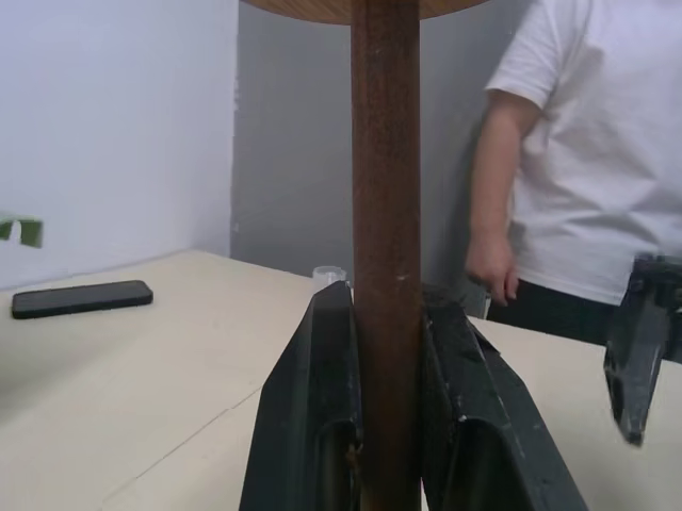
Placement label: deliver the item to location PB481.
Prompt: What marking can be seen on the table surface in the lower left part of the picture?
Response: A thin dark line runs diagonally across the table surface.

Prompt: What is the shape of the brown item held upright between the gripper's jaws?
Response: It is a long, straight rod.

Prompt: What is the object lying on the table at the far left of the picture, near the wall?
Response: A black smartphone

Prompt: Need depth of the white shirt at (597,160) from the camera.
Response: 26.8 inches

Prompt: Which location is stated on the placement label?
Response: The placement label states location PB481.

